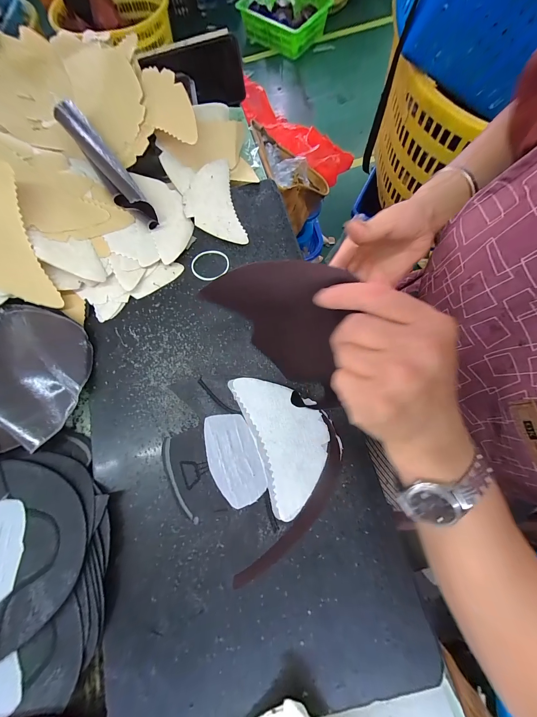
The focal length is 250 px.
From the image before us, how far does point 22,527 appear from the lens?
0.262 meters

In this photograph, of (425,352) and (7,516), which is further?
(7,516)

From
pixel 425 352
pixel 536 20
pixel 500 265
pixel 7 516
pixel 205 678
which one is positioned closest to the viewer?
pixel 425 352

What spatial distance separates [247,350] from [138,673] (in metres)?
0.325

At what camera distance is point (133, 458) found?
11.18 inches

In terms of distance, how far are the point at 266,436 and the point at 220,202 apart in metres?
0.325

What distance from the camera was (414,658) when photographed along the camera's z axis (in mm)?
224

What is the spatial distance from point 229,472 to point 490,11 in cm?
65.9

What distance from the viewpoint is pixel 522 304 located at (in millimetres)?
170

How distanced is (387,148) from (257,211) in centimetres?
46.3

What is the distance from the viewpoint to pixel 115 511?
267 mm

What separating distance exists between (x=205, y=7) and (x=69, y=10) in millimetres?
1016

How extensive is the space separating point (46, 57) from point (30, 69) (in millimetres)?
26

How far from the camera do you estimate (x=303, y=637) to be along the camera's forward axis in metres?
0.231

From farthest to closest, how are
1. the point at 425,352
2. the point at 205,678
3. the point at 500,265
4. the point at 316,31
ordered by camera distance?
the point at 316,31
the point at 205,678
the point at 500,265
the point at 425,352

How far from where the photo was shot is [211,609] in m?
0.240

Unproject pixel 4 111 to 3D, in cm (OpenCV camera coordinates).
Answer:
(-33.7, -31.5, 32.1)

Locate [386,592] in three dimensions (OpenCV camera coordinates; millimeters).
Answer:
(111, 220, 236)

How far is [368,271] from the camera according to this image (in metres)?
0.254

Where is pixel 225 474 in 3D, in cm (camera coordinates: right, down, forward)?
(-4.6, 12.2, 26.6)

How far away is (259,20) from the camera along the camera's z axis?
1454mm

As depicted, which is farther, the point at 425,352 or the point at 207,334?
the point at 207,334

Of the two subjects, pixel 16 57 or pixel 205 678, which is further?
pixel 16 57
